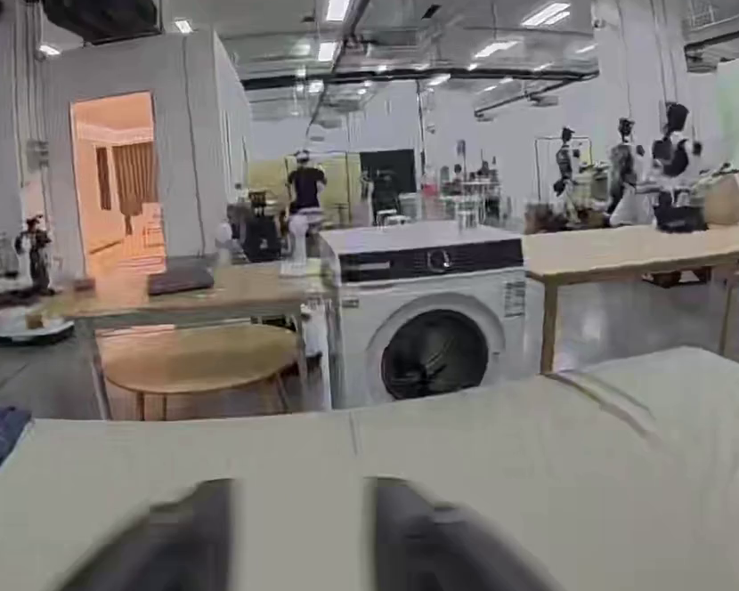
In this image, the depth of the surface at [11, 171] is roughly 15.5 feet.
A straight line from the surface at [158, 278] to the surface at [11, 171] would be 15.5 feet long.
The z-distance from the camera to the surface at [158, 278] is 5.5 feet.
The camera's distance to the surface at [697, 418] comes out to 2.9 feet.
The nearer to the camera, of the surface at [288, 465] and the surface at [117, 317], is the surface at [288, 465].
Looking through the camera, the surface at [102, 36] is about 16.6 feet away.
